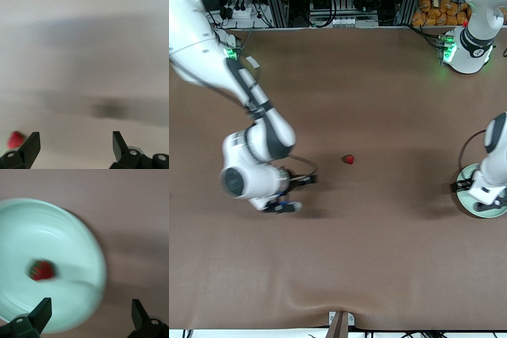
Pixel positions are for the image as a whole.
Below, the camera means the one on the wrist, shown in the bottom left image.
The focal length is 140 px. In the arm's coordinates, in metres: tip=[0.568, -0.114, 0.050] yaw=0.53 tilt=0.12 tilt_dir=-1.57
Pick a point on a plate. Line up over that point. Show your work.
Plate: at (67, 250)
Going straight down, the gripper lands at: (94, 292)
Gap right in the picture: about -0.039 m
Gap up in the picture: about 0.062 m
Picture right, in the arm's axes = (cos(yaw), sin(yaw)) = (cos(0.53), sin(0.53)) = (0.863, 0.506)
Picture up, in the arm's axes = (-sin(yaw), cos(yaw)) = (-0.506, 0.863)
Move = gap right * picture right + gap up * picture up = -0.039 * (0.863, 0.506) + 0.062 * (-0.506, 0.863) = (-0.065, 0.034) m
New position = tip + move = (0.568, -0.114) + (-0.065, 0.034) = (0.503, -0.080) m
Distance to move = sqrt((-0.065)^2 + 0.034^2) = 0.073 m
Lined up before moving (within 0.02 m)? 0.073 >= 0.02, so no
